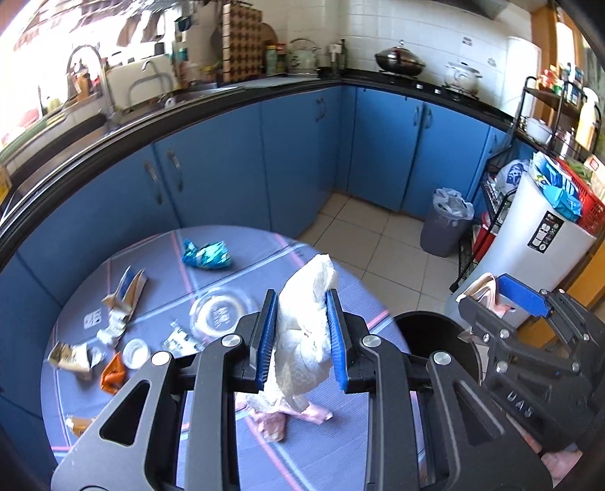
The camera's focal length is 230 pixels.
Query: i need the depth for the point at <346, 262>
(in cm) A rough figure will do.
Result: 114 centimeters
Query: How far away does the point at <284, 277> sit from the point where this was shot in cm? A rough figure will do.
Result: 32 centimeters
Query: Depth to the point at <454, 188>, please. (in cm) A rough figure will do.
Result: 110 centimeters
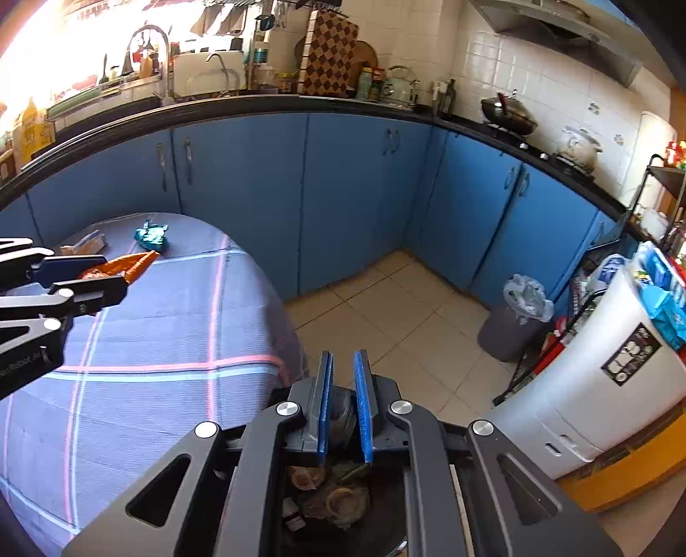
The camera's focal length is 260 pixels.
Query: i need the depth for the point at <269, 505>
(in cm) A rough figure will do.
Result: 4 centimeters
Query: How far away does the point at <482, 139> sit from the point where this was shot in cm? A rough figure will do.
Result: 88 centimeters
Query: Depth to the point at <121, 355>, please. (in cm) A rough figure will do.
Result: 19 centimeters
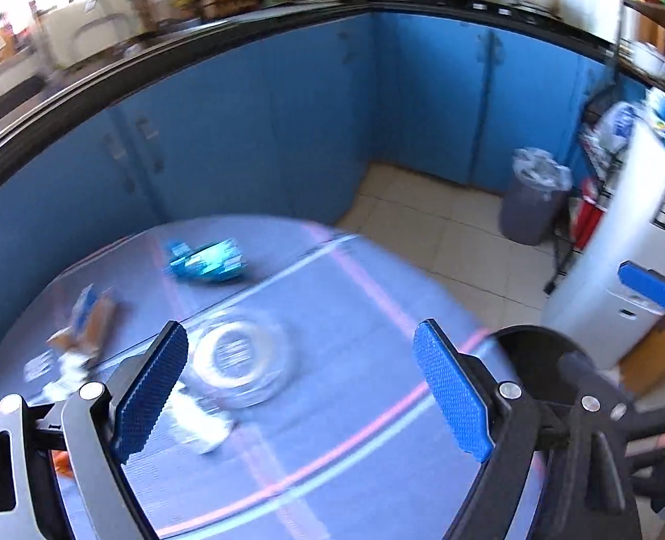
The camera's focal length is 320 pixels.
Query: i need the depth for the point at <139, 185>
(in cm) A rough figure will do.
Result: 44 centimeters
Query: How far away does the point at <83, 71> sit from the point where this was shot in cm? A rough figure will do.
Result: 53 centimeters
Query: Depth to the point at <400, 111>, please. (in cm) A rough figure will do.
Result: 123 centimeters
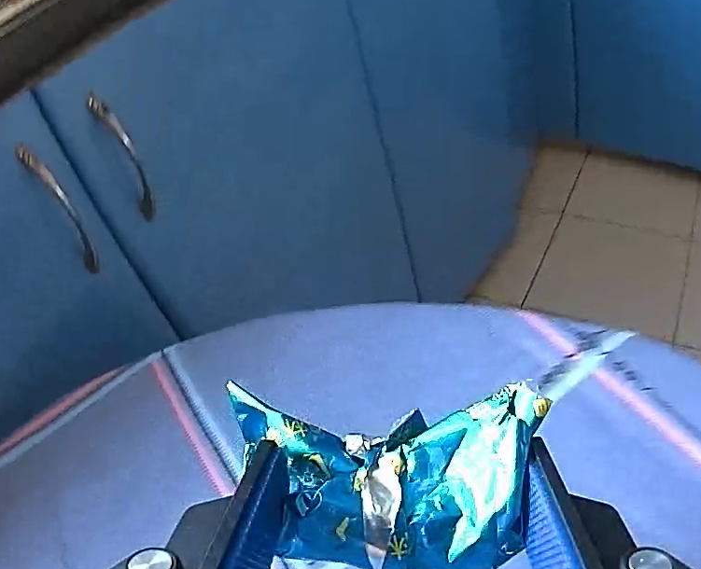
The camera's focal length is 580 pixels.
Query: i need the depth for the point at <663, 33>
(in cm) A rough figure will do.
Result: 102 centimeters
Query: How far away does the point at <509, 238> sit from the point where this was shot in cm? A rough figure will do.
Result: 120 centimeters
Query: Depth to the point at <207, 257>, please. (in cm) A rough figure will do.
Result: 51 centimeters
